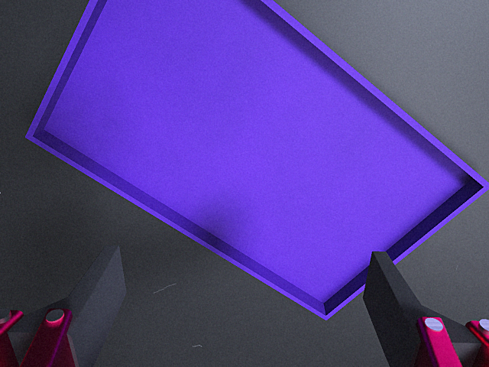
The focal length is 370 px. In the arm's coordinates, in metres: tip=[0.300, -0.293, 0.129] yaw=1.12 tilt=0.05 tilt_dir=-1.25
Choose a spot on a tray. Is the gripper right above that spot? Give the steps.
Tray: at (250, 141)
Going straight down, the gripper lands at: (253, 153)
Error right in the image ~ -0.003 m
Error up in the image ~ 0.009 m
Image right, in the arm's axes = (cos(yaw), sin(yaw)) = (cos(1.12), sin(1.12)) = (0.436, 0.900)
Image up, in the arm's axes = (-sin(yaw), cos(yaw)) = (-0.900, 0.436)
Move = error right * image right + error up * image up = -0.003 * (0.436, 0.900) + 0.009 * (-0.900, 0.436) = (-0.009, 0.001) m
New position = tip + move = (0.300, -0.293) + (-0.009, 0.001) = (0.291, -0.292) m
Distance to move = sqrt((-0.009)**2 + 0.001**2) = 0.009 m
Lined up (within 0.02 m)? 0.009 < 0.02, so yes
